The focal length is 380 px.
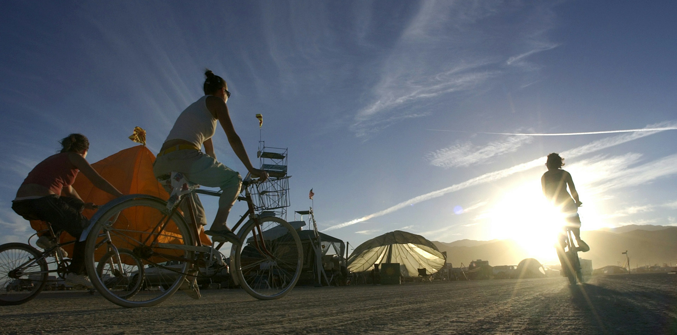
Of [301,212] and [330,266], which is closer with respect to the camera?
[301,212]

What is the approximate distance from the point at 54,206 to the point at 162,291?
4.26 feet

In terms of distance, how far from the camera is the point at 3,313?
7.95 feet

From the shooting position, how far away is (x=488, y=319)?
163 cm

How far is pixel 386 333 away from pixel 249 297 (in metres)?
2.90

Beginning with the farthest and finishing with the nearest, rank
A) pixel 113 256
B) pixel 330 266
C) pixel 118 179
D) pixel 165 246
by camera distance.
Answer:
pixel 330 266 > pixel 118 179 > pixel 113 256 > pixel 165 246

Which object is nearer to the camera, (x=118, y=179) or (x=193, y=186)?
(x=193, y=186)

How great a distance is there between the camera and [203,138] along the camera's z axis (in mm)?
2947

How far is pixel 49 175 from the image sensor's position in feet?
11.5

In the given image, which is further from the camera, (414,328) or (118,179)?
(118,179)

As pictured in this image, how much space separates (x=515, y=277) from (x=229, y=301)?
21434 millimetres

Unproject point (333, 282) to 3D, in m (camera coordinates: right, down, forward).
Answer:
(-0.21, 4.51, 14.88)

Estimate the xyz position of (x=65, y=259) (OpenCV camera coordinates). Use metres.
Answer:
(-2.52, 0.85, 3.50)

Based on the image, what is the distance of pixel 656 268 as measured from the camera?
37750 mm

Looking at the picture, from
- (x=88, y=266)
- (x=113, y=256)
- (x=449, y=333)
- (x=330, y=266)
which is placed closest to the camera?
(x=449, y=333)

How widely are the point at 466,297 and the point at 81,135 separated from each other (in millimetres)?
3887

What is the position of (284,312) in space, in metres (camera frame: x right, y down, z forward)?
(-0.29, 0.78, 2.05)

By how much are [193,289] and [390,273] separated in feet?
37.3

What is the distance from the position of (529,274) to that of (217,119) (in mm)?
26355

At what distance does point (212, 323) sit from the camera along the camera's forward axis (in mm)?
1637

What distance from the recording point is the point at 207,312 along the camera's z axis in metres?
2.10

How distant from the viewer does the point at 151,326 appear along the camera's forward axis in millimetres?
1582

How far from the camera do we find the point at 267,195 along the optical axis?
42219 millimetres
